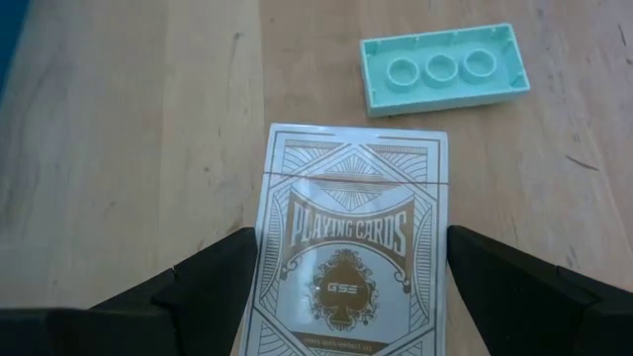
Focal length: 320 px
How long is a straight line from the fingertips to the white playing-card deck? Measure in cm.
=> 0.3 centimeters
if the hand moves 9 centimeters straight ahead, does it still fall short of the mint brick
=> No
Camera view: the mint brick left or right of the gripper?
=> Right
